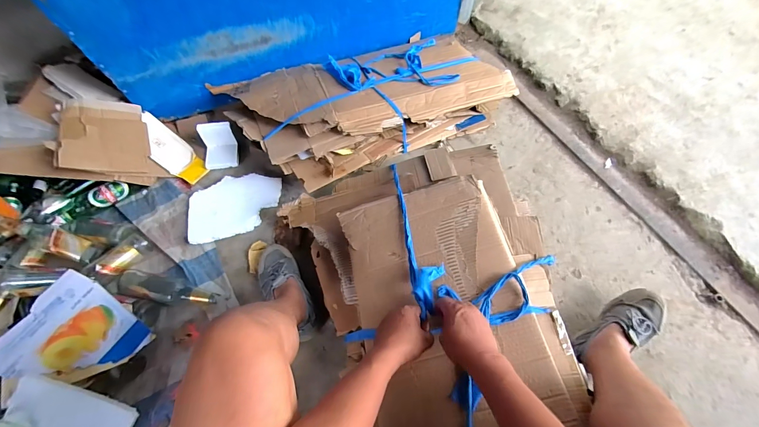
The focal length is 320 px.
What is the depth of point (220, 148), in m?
1.02
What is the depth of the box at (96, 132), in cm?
96.8
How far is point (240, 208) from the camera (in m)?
0.98
